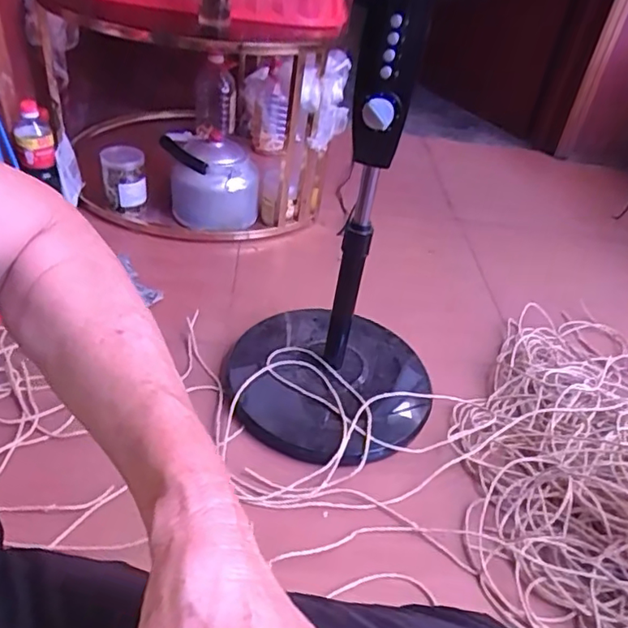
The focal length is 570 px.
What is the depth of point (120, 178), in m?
1.263
